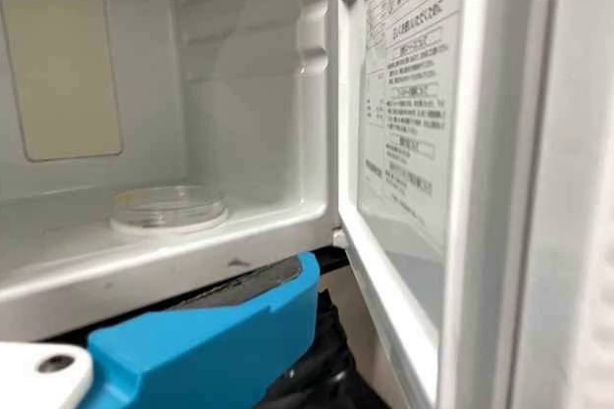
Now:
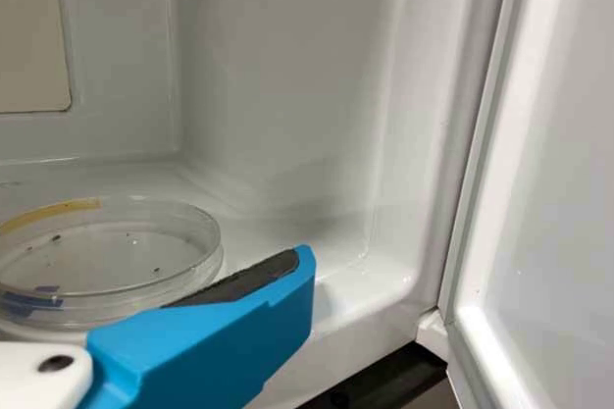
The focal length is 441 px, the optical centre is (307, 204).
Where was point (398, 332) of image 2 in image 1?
[321, 237]
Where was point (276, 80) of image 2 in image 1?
[246, 122]
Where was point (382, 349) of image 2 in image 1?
[312, 243]
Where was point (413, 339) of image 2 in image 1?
[331, 243]
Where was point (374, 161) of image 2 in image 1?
[300, 154]
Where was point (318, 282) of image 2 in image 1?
[277, 213]
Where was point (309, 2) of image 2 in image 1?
[259, 80]
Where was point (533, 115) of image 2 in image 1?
[355, 120]
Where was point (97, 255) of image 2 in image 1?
[165, 211]
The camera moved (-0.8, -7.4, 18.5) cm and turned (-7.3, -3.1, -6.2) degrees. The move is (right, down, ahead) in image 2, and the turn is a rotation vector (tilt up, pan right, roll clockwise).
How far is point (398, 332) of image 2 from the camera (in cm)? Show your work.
Same point in image 1: (321, 237)
Lens distortion: small
Corrected for the turn = (321, 237) rotated by (7.3, 3.1, 6.2) degrees = (344, 183)
Shift in y = 183 - 332 = -149 px
Pixels from centre = 183 - 204 = -21 px
Depth = (focal length * move down - pixels from centre * move ahead) / shift = (441 * (-7.4) - (-21) * 18.5) / (-149) = (-3263.4 - (-388.5)) / (-149) = -2874.9 / (-149) = 19.3 cm
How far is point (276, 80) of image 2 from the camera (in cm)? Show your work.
Same point in image 1: (246, 122)
Lens distortion: small
Corrected for the turn = (246, 122) rotated by (7.3, 3.1, 6.2) degrees = (281, 58)
Shift in y = 58 - 80 = -22 px
Pixels from centre = 58 - 204 = -146 px
Depth = (focal length * move down - pixels from centre * move ahead) / shift = (441 * (-7.4) - (-146) * 18.5) / (-22) = (-3263.4 - (-2701)) / (-22) = -562.4 / (-22) = 25.6 cm
